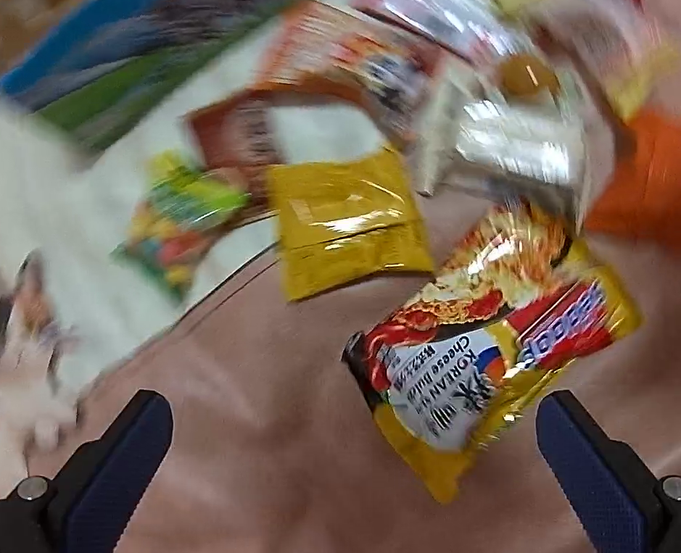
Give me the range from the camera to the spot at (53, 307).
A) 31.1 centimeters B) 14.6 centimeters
A
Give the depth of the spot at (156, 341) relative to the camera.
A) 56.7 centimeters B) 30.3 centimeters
B
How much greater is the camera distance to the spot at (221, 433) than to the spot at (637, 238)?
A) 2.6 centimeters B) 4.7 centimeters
B
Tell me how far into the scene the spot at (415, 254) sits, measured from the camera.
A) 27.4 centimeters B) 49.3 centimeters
A
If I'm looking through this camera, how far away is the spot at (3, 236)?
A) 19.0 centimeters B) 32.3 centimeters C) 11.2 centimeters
B
